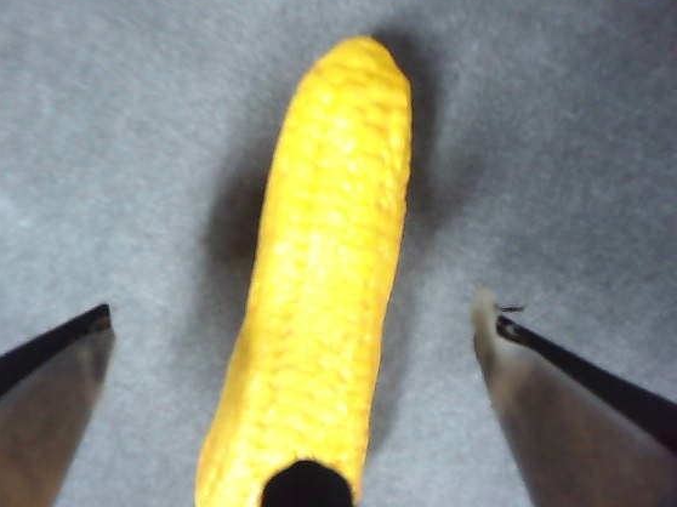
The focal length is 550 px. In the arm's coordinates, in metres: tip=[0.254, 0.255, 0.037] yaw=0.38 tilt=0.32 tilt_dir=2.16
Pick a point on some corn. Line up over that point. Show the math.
Corn: at (295, 403)
Where the gripper would land: (297, 319)
Error right in the image: about 0.000 m
Error up in the image: about -0.016 m
Image right, in the arm's axes = (cos(yaw), sin(yaw)) = (cos(0.38), sin(0.38)) = (0.929, 0.371)
Image up, in the arm's axes = (-sin(yaw), cos(yaw)) = (-0.371, 0.929)
Move = error right * image right + error up * image up = 0.000 * (0.929, 0.371) + (-0.016) * (-0.371, 0.929) = (0.006, -0.015) m
Goal = tip + move = (0.254, 0.255) + (0.006, -0.015) = (0.260, 0.240) m
Distance to move = sqrt(0.006^2 + (-0.015)^2) = 0.016 m
Lined up already (within 0.02 m)? 0.016 < 0.02, so yes
